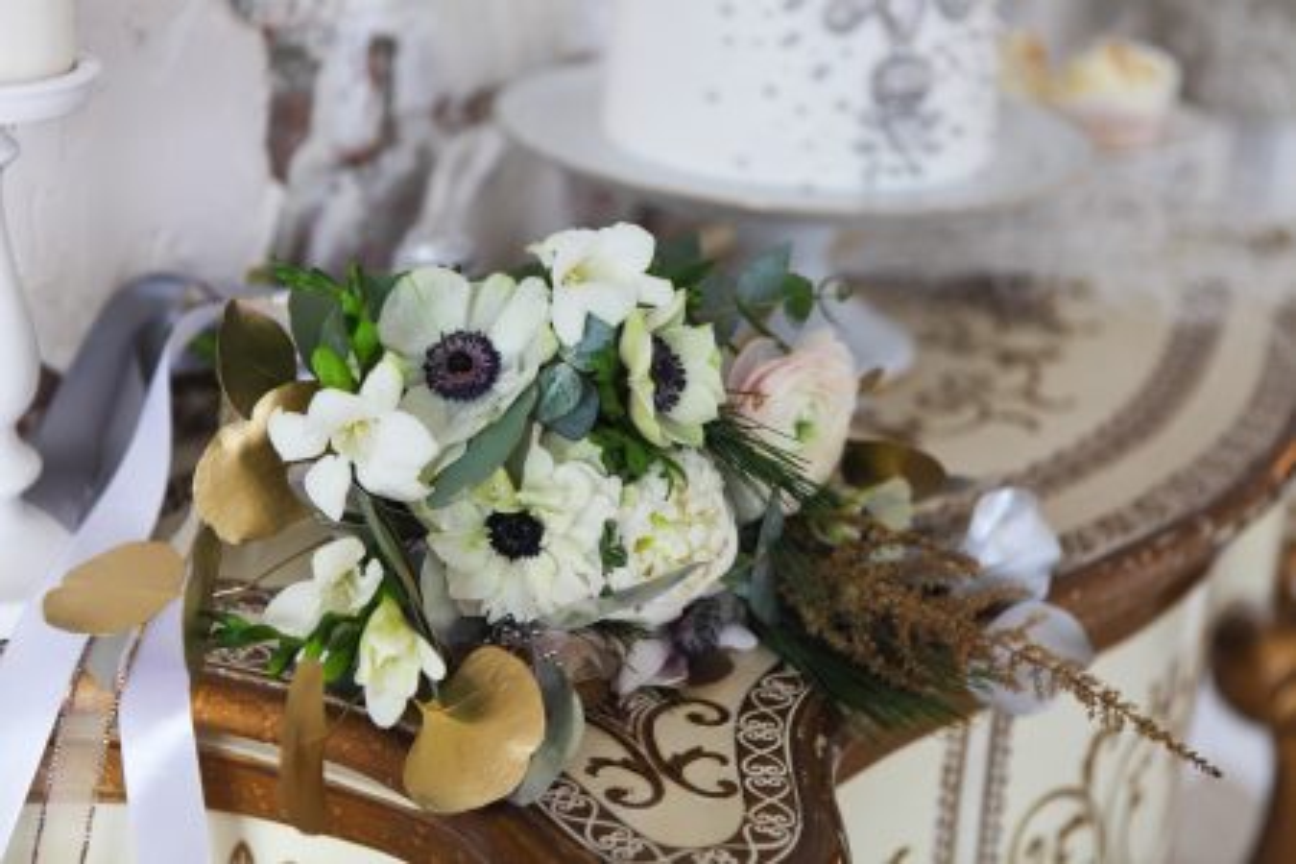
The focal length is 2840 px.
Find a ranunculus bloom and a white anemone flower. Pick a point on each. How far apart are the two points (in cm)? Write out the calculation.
Ranunculus bloom: pixel (796, 404), depth ≈ 105.4 cm
White anemone flower: pixel (465, 349), depth ≈ 98.0 cm
Difference in the image plane ≈ 11.9 cm
Depth difference = 105.4 − 98.0 = 7.4 cm
Distance = √(difference in the image plane² + depth difference²) = √(11.9² + 7.4²) = 14.0 cm
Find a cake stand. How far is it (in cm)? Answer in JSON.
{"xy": [790, 208], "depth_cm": 129.7}
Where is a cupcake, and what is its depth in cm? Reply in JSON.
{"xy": [1118, 93], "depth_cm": 178.0}
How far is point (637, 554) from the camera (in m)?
0.999
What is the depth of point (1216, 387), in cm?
150.3
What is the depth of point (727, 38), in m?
1.300
